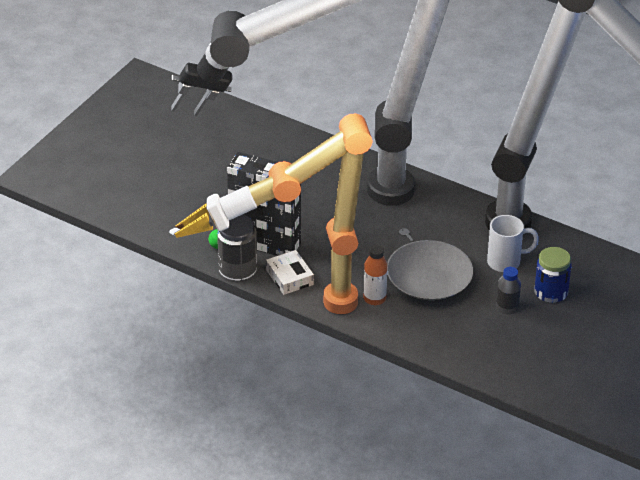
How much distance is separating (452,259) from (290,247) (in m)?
0.35

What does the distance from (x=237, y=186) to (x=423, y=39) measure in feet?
1.65

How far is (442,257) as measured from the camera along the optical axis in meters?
4.40

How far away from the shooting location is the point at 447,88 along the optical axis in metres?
6.05

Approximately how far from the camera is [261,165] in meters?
4.31

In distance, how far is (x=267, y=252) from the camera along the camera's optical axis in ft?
14.52

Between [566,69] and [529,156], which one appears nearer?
[529,156]

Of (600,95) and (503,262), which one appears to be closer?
(503,262)

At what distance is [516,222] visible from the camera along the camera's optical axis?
4371 mm

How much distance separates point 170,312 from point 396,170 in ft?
3.45

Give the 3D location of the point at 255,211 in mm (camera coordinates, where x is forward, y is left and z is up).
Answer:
(4358, 138, 61)

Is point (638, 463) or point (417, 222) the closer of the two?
point (638, 463)

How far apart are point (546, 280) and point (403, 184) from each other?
1.478ft

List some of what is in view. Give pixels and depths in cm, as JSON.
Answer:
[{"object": "bowl", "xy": [429, 269], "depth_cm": 438.7}, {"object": "jar", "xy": [553, 274], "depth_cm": 425.8}]

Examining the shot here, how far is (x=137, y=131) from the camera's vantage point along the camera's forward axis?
15.545 feet

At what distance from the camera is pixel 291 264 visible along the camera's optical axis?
171.48 inches

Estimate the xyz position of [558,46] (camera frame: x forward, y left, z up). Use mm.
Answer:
(4114, -482, 391)

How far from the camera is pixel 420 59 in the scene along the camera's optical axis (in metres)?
4.30
